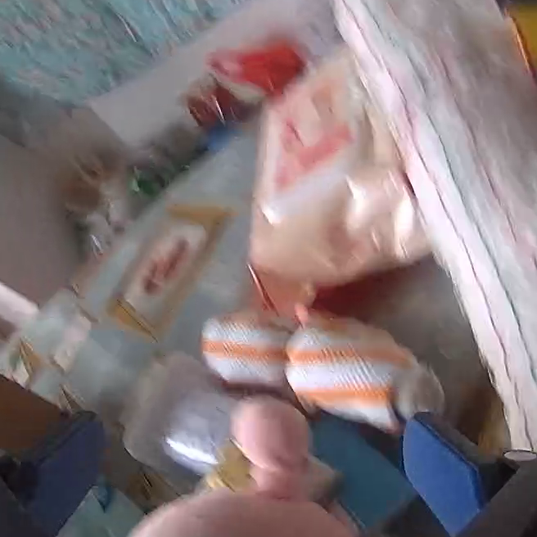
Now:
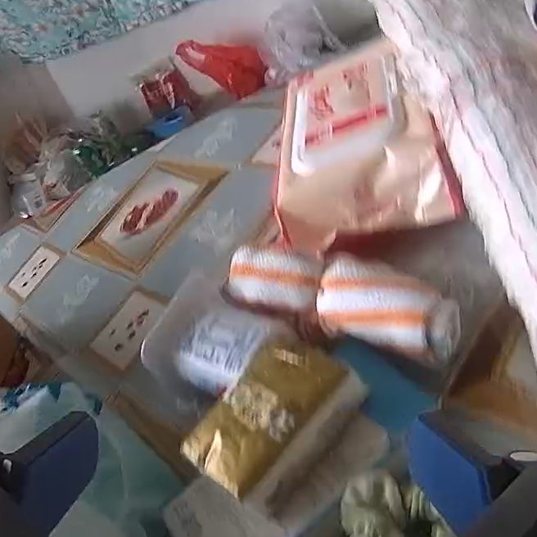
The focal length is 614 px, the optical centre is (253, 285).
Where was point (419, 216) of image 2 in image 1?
[399, 252]
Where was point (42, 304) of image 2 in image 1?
[79, 375]
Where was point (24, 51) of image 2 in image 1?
[63, 97]
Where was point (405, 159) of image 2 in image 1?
[372, 189]
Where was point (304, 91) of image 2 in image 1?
[275, 122]
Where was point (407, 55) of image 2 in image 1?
[364, 63]
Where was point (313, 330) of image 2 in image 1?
[294, 403]
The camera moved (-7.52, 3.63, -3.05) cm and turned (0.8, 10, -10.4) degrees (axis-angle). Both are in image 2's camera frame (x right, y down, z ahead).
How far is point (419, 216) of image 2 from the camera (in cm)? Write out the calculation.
Match in image 1: (399, 252)
Lens distortion: too large to triangulate
Depth: about 35.3 cm
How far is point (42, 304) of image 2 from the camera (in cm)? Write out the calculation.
Match in image 1: (79, 375)
Lens distortion: too large to triangulate
Depth: about 56.4 cm
